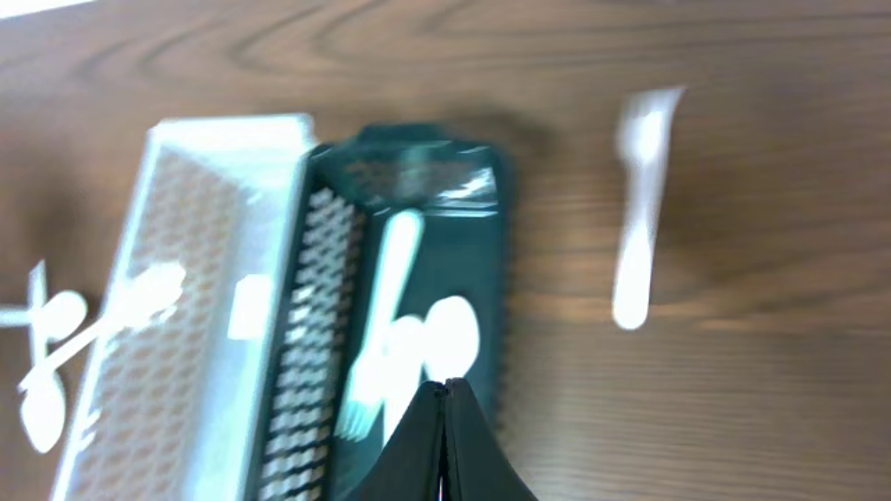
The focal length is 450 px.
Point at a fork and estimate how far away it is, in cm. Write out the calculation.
Pixel: (645, 124)
Opposite edges: (616, 322), (653, 91)
Span in pixels = sqrt((653 - 616)**2 + (322 - 91)**2) = 234 px
True span ~ 16.4 cm
Depth = focal length * true span / span in pixels = 450 * 16.4 / 234 = 31.5 cm
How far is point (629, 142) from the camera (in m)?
0.310
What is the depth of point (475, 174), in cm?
26.8
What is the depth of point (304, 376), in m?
0.273
